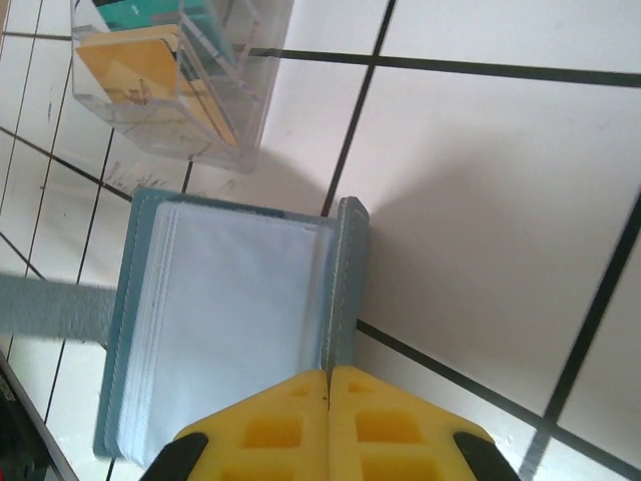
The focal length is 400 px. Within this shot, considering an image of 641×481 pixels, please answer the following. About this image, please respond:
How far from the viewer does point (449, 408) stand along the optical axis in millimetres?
131

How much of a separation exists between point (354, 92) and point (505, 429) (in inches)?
5.23

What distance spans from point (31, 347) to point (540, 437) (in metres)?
0.39

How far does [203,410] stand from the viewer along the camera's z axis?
140 millimetres

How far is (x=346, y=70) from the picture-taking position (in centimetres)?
16.4

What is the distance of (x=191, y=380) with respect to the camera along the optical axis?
141mm

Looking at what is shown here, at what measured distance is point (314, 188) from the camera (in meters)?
0.17

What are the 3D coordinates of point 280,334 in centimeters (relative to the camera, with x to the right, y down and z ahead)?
(-1.5, 3.3, 14.6)

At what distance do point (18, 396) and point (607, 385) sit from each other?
432mm

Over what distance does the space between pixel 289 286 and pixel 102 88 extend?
0.543 ft

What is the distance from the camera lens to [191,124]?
17.4 cm

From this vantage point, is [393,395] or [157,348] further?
[157,348]

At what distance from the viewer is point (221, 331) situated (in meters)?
0.14

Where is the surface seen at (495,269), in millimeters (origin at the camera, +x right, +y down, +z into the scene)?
(56, 8, 125)

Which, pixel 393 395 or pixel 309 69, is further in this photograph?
pixel 309 69

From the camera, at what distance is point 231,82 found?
0.575 ft

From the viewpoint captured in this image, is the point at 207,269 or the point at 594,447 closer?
the point at 594,447
